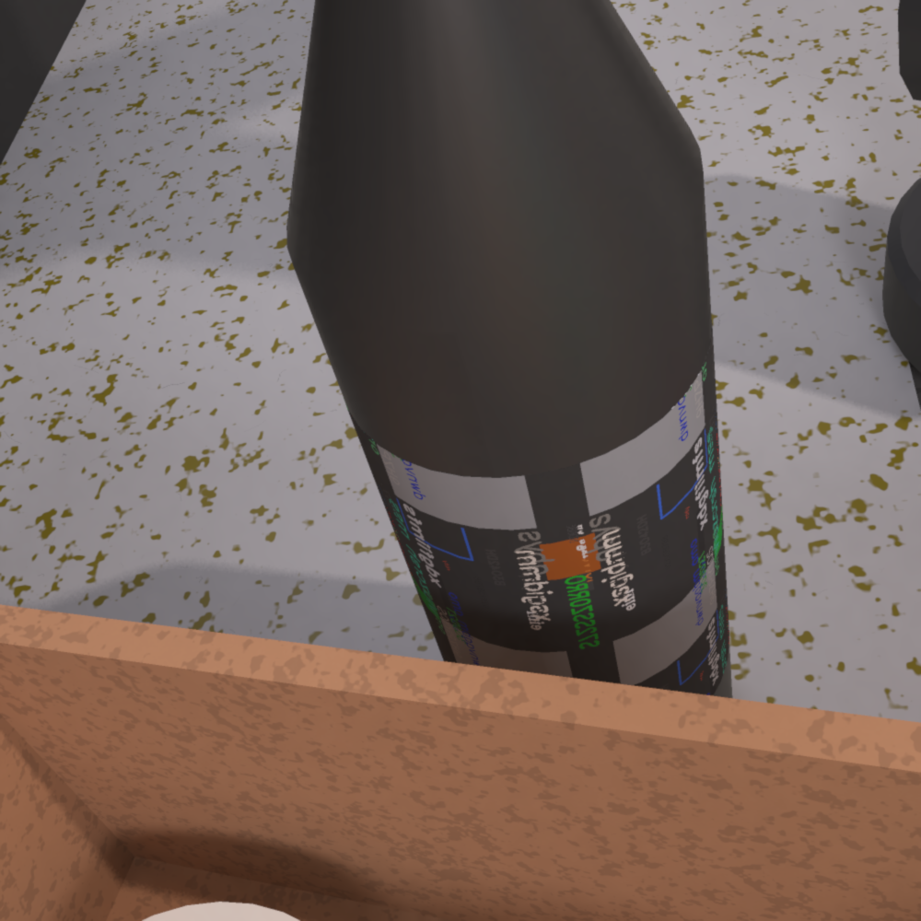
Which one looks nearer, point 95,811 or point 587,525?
point 587,525

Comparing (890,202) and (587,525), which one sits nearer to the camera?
(587,525)

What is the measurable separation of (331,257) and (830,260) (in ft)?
1.036

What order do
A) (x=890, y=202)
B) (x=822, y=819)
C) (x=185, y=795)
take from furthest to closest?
1. (x=890, y=202)
2. (x=185, y=795)
3. (x=822, y=819)

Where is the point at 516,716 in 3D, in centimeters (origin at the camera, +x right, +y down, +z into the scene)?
(1.0, 4.7, 21.3)

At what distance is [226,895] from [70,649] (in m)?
0.117

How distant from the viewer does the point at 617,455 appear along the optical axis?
0.699 feet

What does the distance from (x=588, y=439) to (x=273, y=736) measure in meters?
0.098

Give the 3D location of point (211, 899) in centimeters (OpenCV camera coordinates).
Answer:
(-7.0, 12.3, 32.7)

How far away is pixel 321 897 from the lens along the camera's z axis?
1.052ft

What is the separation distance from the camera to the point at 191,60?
68.4cm

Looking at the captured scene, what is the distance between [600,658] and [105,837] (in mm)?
159

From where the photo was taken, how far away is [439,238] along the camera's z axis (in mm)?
181

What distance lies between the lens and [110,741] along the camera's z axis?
0.906 feet

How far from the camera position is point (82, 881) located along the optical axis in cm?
31.7

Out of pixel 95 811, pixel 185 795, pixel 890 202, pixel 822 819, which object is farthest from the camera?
pixel 890 202

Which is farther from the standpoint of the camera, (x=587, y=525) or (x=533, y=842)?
(x=533, y=842)

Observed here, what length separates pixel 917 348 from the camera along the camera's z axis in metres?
0.400

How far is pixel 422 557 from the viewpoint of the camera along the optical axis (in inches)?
9.79

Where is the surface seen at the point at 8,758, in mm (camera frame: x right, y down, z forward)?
(-110, 73, 285)

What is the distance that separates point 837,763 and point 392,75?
0.434 ft

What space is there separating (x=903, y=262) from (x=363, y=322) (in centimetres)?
26.8

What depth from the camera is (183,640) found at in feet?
0.788
